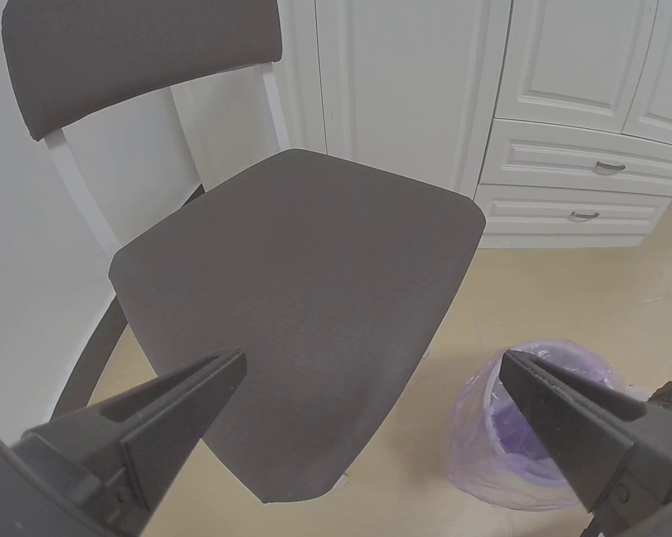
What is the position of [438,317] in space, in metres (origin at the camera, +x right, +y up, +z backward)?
(0.092, -0.046, -0.249)

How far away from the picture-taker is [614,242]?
743 mm

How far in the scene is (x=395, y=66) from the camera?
483 millimetres

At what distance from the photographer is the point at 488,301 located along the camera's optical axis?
0.73m

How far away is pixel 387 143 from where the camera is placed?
2.048 ft

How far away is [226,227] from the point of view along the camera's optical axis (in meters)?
0.34

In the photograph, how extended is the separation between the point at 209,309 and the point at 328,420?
0.484ft

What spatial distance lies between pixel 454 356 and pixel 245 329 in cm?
56.1

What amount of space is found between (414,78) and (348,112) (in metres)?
0.17

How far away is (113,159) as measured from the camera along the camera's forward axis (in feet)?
2.17

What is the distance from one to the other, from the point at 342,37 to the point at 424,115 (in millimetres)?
250

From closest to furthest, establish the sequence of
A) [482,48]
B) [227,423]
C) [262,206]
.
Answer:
[227,423]
[262,206]
[482,48]

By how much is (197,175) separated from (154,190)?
238 mm

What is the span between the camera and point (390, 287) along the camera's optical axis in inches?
10.23

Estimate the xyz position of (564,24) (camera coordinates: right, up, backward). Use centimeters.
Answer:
(47.0, 48.8, -32.6)

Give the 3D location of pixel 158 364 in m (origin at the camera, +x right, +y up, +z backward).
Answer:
(-0.159, -0.090, -0.233)

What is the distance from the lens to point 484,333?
66.9 cm

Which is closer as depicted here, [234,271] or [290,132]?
[234,271]

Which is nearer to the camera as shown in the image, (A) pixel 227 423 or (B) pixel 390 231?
(A) pixel 227 423

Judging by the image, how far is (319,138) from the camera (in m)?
0.64

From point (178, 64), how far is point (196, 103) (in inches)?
14.65

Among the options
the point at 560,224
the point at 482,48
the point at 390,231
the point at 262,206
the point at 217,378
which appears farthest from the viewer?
the point at 560,224

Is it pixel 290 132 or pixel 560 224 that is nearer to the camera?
pixel 290 132
